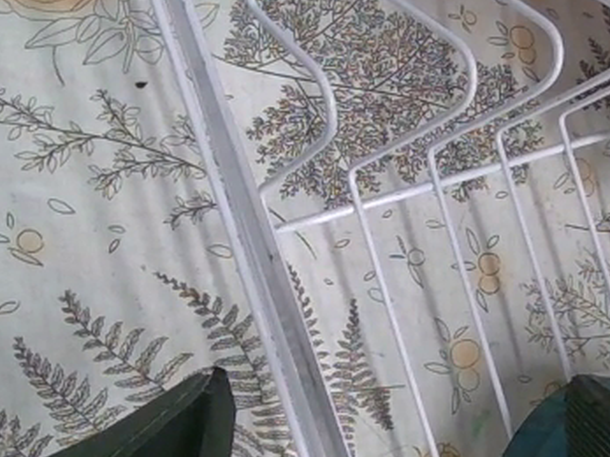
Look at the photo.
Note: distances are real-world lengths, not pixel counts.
Between the spot at pixel (58, 276) and the spot at pixel (447, 102), the distance is 15.5 cm.
The distance from the camera to the spot at pixel (72, 362) is 24.5 cm.
From the viewpoint of this photo, the spot at pixel (447, 102) is 29.6 cm away.
Relative to the camera, the spot at pixel (382, 433) sits at a depth of 26.9 cm.
The spot at pixel (58, 276) lies at roughly 24.8 cm from the camera.
The depth at the spot at pixel (556, 208) is 30.3 cm.
